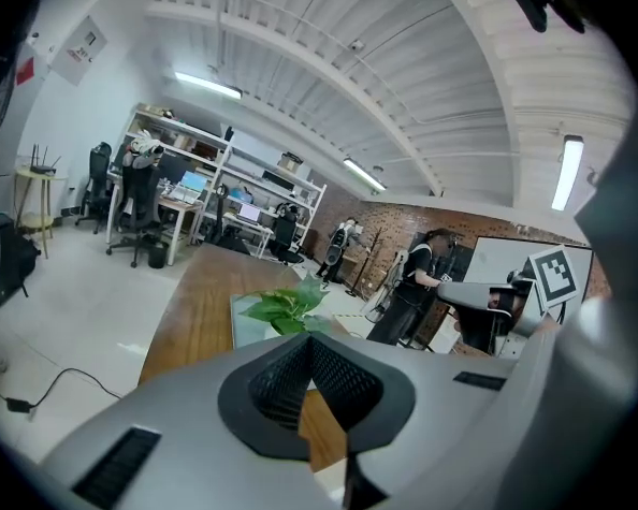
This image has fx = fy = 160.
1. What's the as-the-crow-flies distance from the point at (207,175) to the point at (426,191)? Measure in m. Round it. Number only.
4.4
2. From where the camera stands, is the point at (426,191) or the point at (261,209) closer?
point at (261,209)
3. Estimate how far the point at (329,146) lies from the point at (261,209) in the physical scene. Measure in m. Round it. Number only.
2.1
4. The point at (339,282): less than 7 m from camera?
yes
